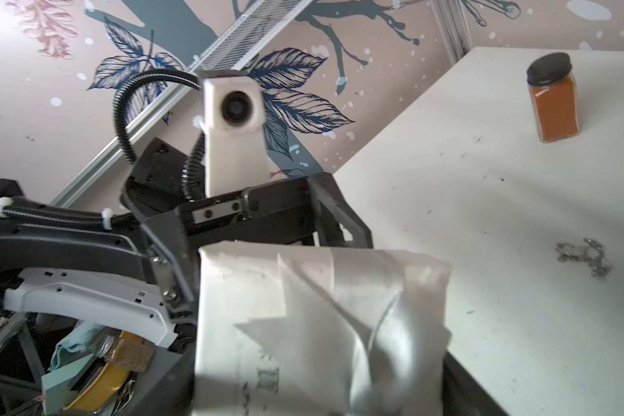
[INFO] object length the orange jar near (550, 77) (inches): 4.3
